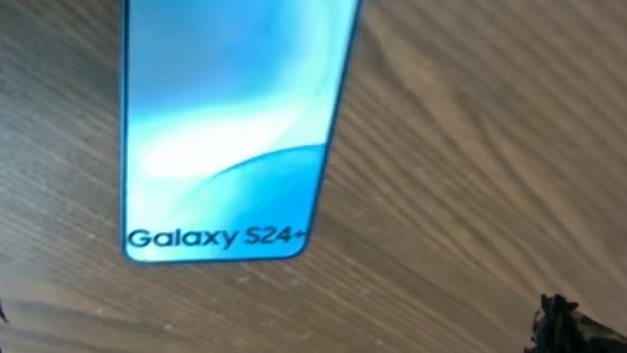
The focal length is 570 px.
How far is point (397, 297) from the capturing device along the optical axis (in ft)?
0.94

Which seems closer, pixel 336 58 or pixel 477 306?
pixel 336 58

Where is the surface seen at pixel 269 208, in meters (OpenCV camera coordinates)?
(-0.017, 0.012, 0.222)

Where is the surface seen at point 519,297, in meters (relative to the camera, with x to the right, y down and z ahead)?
(0.108, 0.064, 0.315)

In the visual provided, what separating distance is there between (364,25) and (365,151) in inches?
2.11

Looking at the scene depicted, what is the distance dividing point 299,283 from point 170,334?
64 millimetres

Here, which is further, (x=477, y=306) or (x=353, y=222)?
(x=477, y=306)

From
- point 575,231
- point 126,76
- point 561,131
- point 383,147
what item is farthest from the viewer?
point 575,231

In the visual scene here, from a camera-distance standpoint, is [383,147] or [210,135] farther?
[383,147]

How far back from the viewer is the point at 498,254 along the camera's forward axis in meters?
0.29

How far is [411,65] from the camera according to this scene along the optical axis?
212mm

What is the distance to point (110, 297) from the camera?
0.24 meters

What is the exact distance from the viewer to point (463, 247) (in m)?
0.28

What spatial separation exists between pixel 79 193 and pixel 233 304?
91 mm

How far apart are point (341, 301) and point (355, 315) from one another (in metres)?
0.01

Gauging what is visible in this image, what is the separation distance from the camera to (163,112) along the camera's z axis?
0.612 feet

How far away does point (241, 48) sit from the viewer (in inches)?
7.10

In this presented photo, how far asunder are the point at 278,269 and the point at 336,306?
0.04 m

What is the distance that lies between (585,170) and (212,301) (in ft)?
0.59

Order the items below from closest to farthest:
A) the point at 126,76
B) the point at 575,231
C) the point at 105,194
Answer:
the point at 126,76 < the point at 105,194 < the point at 575,231

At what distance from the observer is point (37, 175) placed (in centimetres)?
19.6

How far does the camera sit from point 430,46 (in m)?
0.21

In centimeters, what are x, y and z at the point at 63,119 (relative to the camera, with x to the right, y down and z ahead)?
(-8.5, -1.9, 18.6)
